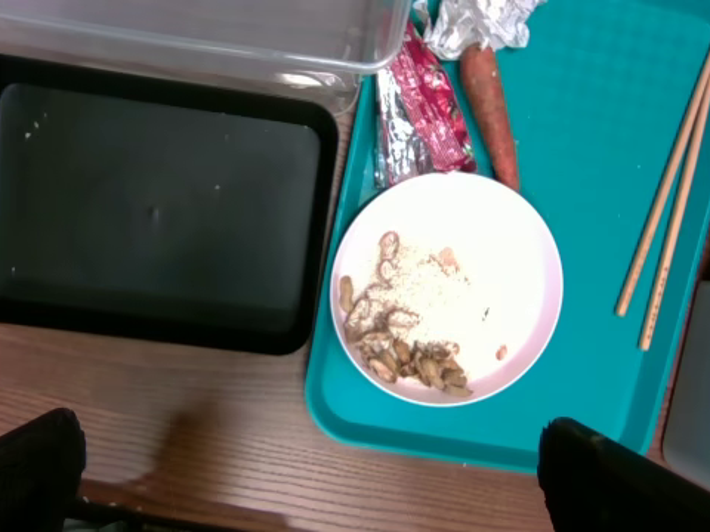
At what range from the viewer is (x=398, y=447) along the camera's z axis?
40.5 cm

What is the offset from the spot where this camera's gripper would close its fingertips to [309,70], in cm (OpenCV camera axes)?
(-1.9, -15.6, 20.2)

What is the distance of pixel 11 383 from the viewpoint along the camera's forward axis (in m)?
0.361

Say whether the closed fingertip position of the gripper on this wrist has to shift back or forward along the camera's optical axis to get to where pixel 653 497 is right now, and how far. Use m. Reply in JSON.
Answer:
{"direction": "back", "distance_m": 0.026}

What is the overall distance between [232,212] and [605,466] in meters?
0.334

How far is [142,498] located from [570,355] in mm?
383

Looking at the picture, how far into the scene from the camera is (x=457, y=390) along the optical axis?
1.314 ft

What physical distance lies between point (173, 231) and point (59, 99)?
0.131m

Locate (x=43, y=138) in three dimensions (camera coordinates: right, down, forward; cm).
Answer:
(-23.9, -9.9, 34.8)

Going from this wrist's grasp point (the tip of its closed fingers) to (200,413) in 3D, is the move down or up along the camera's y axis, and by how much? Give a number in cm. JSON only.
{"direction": "down", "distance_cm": 8.8}

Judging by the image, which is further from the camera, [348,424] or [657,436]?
[657,436]

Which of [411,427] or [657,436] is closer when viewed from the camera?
[411,427]

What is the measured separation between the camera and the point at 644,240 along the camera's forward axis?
16.65 inches

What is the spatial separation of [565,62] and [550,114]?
43 millimetres

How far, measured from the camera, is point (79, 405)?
37.1 cm

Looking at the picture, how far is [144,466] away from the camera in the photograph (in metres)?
0.384

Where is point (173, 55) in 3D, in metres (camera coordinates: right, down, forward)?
(-0.114, -0.133, 0.292)

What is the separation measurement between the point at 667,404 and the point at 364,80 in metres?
0.388

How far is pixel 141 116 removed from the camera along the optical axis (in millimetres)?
356

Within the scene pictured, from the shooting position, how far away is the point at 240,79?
13.36 inches

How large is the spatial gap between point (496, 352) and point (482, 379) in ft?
0.082

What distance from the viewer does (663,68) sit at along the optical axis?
1.364ft

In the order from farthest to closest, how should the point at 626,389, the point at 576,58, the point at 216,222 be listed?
the point at 626,389 → the point at 576,58 → the point at 216,222

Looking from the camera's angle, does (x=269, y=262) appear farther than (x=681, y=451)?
No

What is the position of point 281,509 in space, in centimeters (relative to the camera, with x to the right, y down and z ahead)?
(-6.3, 20.8, 40.5)

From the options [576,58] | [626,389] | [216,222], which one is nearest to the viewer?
[216,222]

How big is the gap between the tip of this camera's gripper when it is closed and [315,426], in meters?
0.324
